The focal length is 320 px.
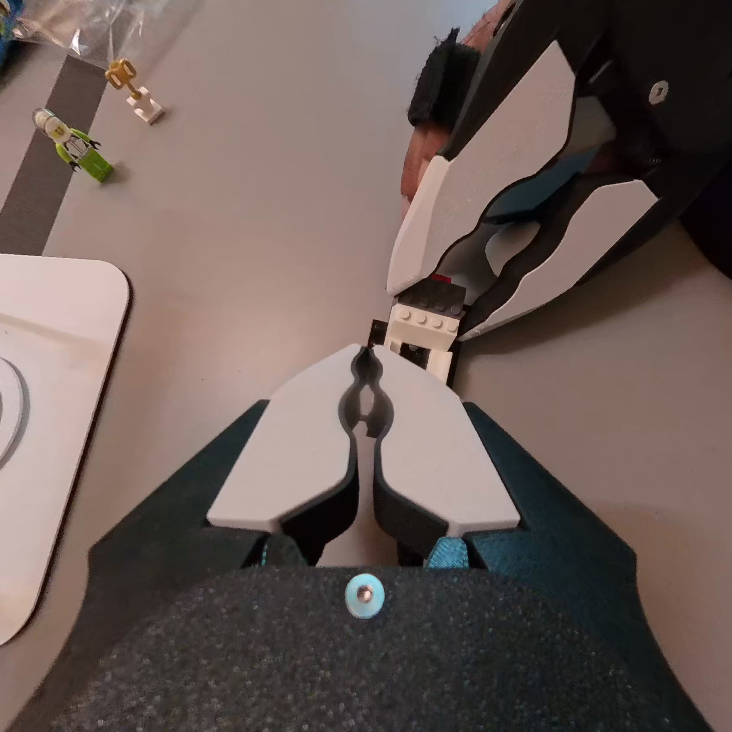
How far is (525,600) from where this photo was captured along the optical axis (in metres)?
0.05

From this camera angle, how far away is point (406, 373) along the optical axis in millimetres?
107

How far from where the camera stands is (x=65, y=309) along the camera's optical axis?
21.6cm

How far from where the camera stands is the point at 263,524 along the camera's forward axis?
0.203ft

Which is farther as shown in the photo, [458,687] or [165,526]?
[165,526]

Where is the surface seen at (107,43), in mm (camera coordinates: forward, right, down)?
(270, -208, -258)

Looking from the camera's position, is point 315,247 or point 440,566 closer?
point 440,566

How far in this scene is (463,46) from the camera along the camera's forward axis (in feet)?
0.36

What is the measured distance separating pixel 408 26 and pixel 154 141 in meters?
0.21

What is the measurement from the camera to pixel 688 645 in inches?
5.45

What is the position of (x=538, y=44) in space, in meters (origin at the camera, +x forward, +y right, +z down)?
(0.097, 0.051, -0.094)

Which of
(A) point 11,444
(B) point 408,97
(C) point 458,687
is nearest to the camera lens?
(C) point 458,687

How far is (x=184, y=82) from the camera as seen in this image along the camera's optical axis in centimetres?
25.9

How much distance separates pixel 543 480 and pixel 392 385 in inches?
1.86

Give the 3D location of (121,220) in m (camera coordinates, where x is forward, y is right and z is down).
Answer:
(0.233, -0.172, -0.101)

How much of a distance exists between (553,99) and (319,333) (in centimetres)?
14.3

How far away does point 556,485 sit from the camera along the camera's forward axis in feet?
0.23

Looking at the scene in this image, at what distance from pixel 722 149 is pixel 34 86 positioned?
458 mm

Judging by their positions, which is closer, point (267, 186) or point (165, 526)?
point (165, 526)

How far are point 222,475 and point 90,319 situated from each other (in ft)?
0.68

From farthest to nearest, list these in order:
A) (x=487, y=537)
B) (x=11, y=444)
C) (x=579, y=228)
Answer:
(x=11, y=444), (x=579, y=228), (x=487, y=537)

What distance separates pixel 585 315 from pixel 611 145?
8.3 centimetres

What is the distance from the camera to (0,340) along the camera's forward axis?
21.5 cm
